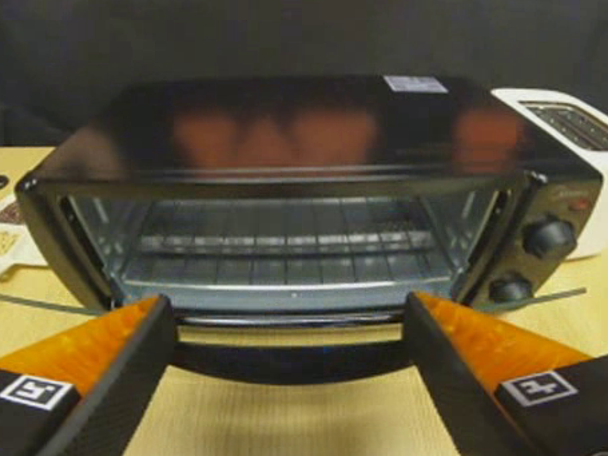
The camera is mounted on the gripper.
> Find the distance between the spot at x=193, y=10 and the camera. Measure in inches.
23.8
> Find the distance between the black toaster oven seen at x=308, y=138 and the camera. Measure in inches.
8.2
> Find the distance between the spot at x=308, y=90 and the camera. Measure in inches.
11.2
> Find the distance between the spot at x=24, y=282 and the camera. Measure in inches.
11.5
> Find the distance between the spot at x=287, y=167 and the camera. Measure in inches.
7.1
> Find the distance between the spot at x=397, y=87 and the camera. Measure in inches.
11.6
